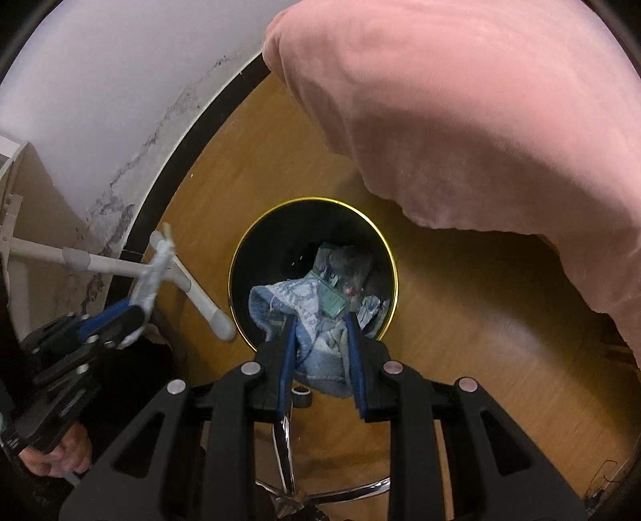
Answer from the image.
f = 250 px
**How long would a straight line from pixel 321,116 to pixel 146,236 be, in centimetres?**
About 85.2 centimetres

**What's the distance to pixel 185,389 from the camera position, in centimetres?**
About 6.2 centimetres

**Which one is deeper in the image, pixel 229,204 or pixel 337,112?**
Pixel 229,204

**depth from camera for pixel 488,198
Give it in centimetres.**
About 21.7 centimetres

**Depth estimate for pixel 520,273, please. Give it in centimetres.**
About 45.7 centimetres

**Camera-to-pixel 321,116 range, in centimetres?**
About 33.4 centimetres

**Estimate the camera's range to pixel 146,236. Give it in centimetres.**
About 80.4 centimetres

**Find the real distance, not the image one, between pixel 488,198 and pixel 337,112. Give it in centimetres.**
About 20.5 centimetres

